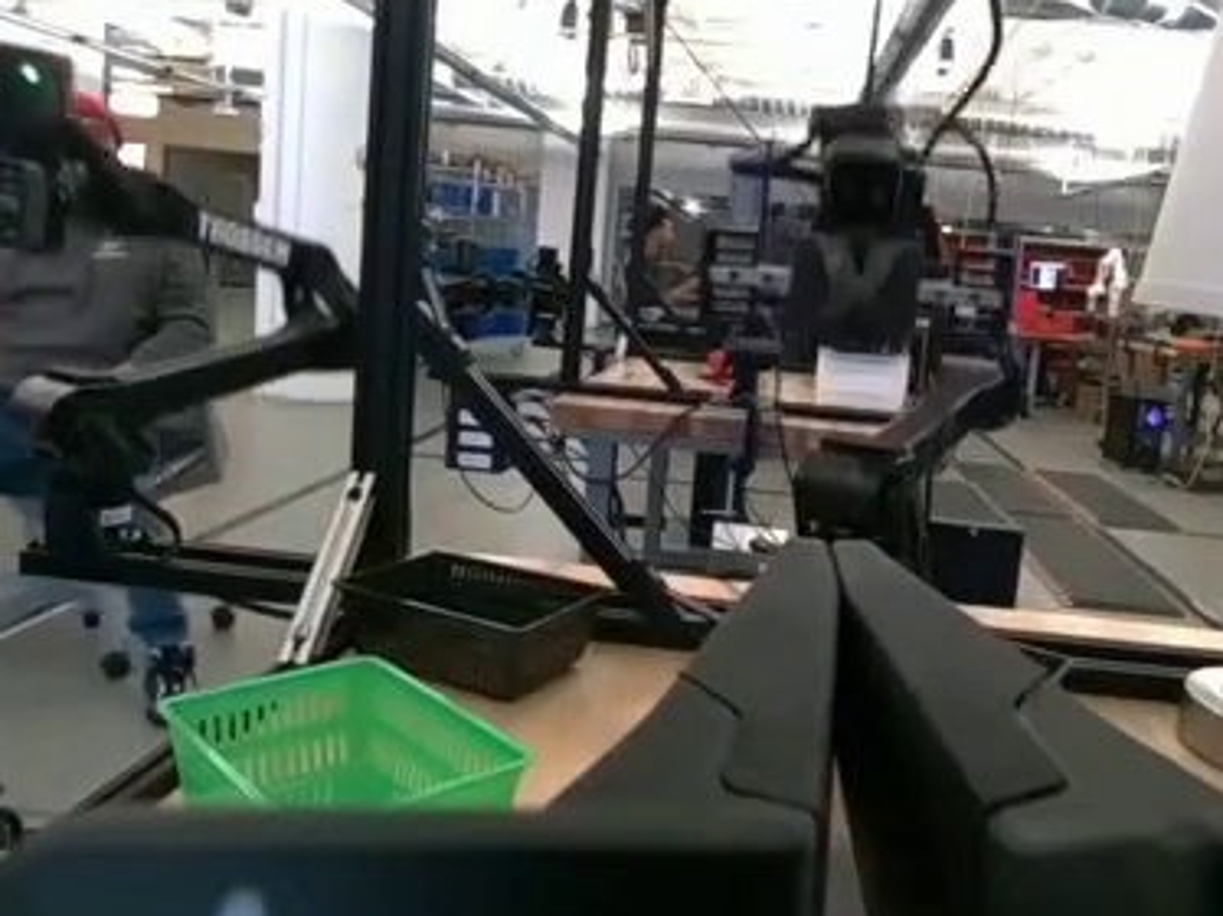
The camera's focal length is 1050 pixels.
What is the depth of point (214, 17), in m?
5.261
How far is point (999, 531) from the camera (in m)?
2.593
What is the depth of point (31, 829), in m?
0.453
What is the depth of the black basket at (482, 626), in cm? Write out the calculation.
Actual span ≈ 17.2 cm
Edge pixels: (343, 592), (584, 652)
Span in the image = √((584 − 343)² + (652 − 592)²) = 248 px
Distance from the camera = focal length × actual span / span in the image = 1050 × 17.2 / 248 = 72.8 cm
